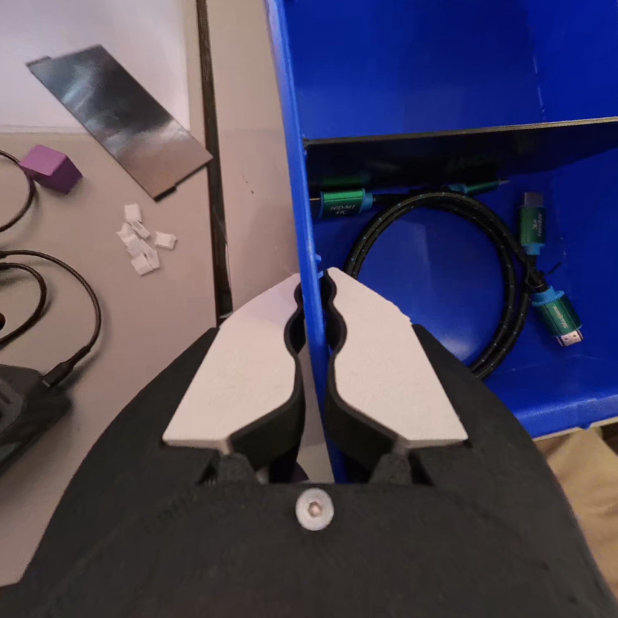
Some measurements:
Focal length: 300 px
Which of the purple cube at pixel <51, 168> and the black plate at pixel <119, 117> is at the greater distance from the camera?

the black plate

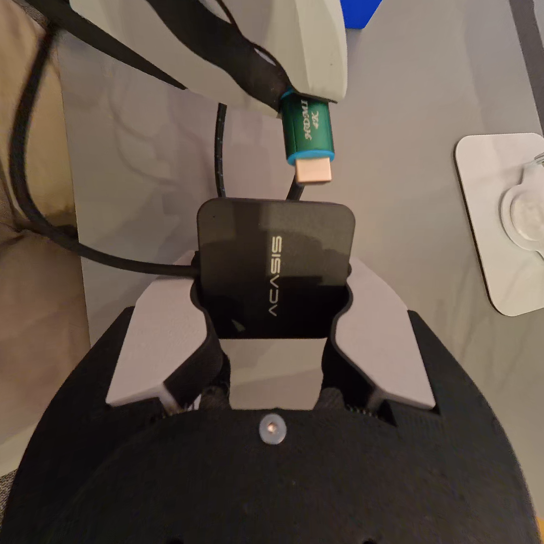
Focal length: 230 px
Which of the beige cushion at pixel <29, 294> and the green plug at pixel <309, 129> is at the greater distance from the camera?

the beige cushion

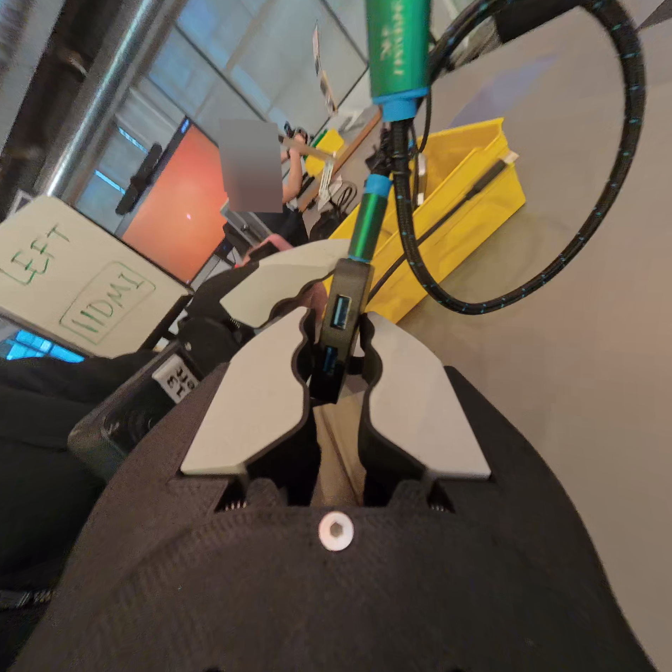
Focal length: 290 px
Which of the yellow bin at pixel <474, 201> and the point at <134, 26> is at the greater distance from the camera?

the point at <134, 26>

